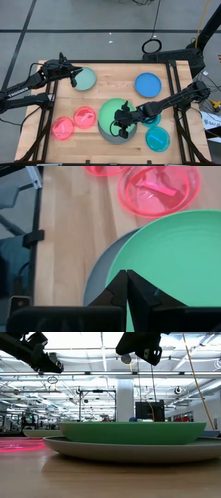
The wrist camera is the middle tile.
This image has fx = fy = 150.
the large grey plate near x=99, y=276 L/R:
left
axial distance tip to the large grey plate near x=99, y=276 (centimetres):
13.6
